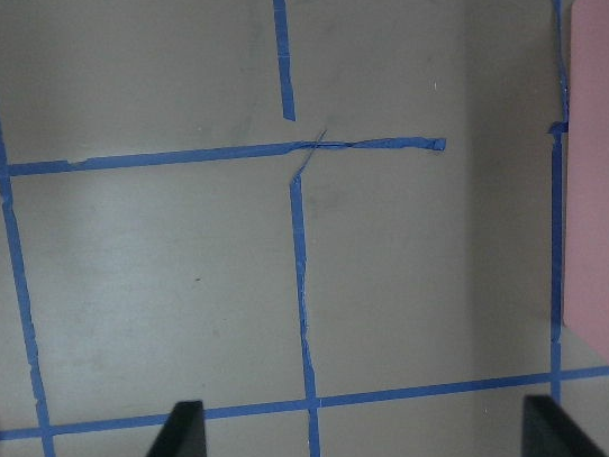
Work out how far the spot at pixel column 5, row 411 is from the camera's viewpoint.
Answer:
About 0.476 m.
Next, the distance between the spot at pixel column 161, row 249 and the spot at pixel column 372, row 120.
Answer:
Somewhere around 0.214 m.
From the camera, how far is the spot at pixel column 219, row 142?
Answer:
Around 0.444 m.
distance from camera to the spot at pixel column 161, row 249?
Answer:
About 0.458 m.
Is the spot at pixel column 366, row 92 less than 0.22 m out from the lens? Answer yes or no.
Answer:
no
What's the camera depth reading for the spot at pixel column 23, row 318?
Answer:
0.462 m.
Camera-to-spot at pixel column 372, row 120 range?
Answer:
That's 0.446 m.
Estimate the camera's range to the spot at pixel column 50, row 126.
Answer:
About 0.436 m from the camera.
